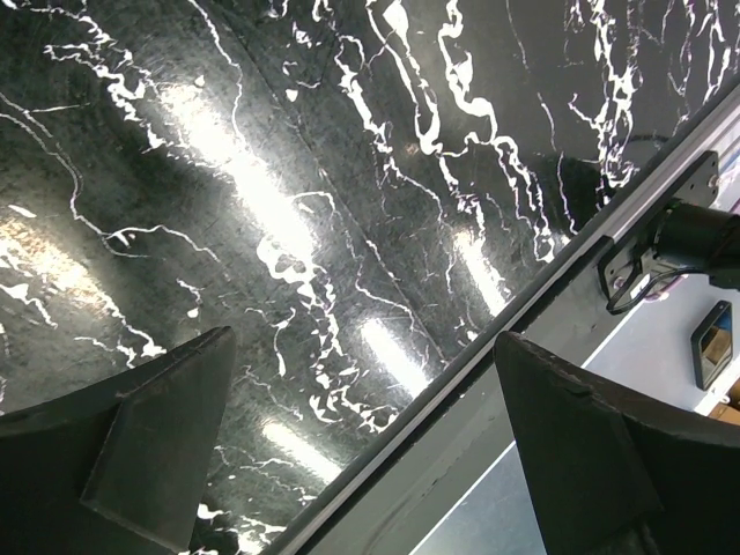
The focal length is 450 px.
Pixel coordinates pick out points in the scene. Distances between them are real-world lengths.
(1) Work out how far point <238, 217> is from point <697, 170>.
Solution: 0.49 metres or so.
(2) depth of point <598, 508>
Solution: Approximately 0.08 metres.
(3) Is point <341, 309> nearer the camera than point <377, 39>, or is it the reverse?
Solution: It looks like point <377, 39> is nearer.
